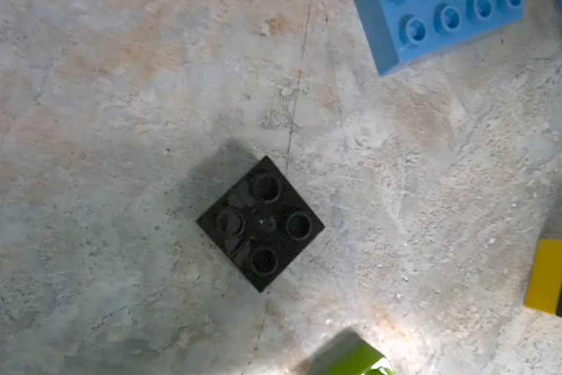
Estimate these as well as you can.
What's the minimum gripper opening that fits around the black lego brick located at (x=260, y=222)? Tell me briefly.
1.2in or so.
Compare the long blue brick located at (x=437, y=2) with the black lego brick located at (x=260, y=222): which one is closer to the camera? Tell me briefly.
The black lego brick, it seems.
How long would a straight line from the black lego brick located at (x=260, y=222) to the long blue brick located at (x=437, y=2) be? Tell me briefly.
Looks like 4.2in.
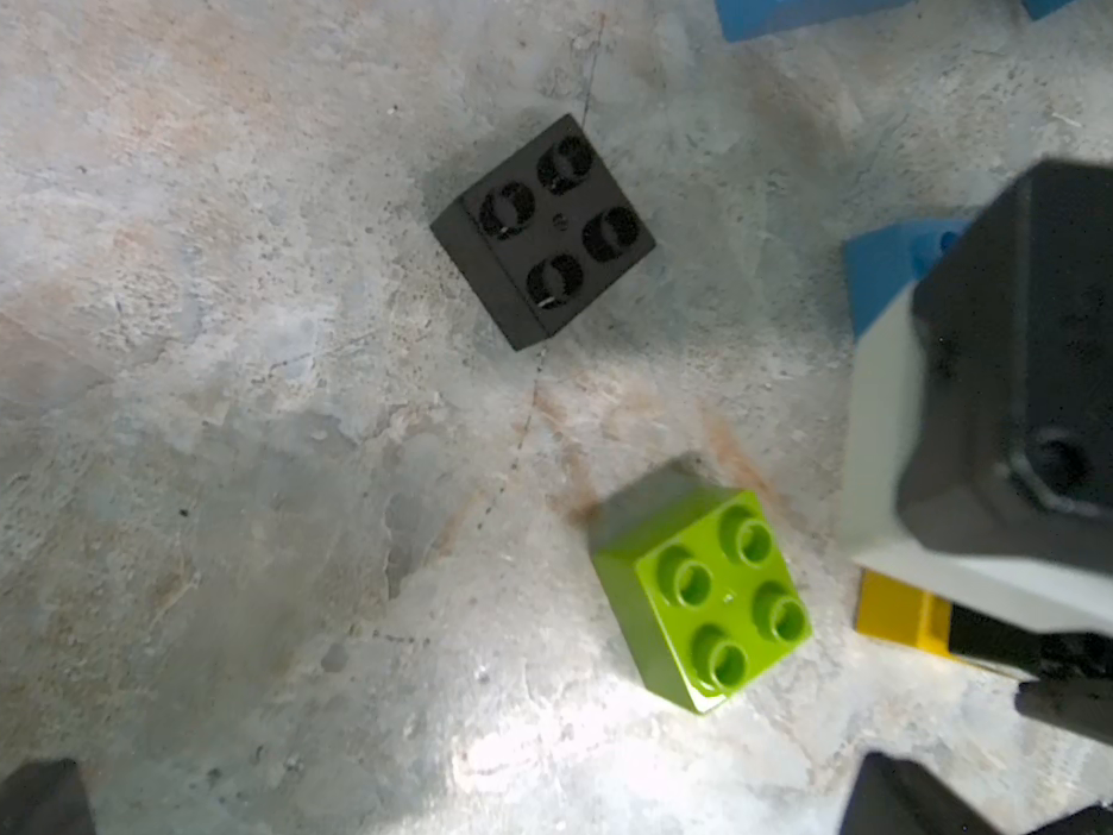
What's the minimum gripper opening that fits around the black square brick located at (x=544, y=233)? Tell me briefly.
1.4in or so.
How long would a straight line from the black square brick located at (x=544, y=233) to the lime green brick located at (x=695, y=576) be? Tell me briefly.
Looks like 2.7in.
